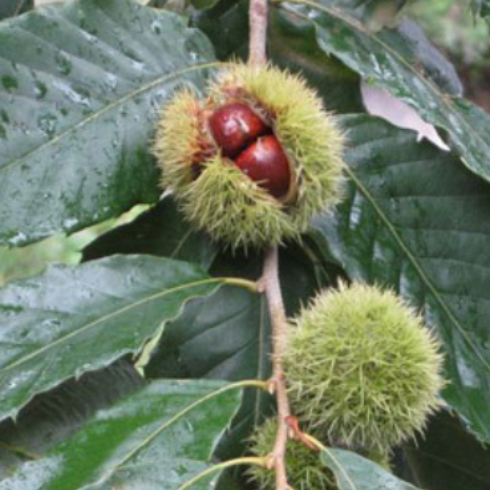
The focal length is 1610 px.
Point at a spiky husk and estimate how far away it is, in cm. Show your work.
Pixel: (229, 183)
Endpoints: (160, 162), (340, 154)
Apparent span = √((340 - 160)² + (162 - 154)²) = 180 px
Physical span ≈ 7.7 cm
Depth = focal length × physical span / apparent span = 1610 × 7.7 / 180 = 68.9 cm
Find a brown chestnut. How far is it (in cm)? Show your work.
Pixel: (266, 165)
Endpoints: (252, 144), (284, 195)
Apparent span = √((284 - 252)² + (195 - 144)²) = 60 px
Physical span ≈ 2.6 cm
Depth = focal length × physical span / apparent span = 1610 × 2.6 / 60 = 69.8 cm
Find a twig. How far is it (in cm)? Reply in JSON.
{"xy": [276, 373], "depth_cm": 64.6}
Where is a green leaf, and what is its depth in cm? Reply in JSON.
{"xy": [11, 349], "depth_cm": 62.6}
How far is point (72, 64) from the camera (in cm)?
67.8
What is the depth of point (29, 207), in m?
0.648
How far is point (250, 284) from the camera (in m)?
0.686
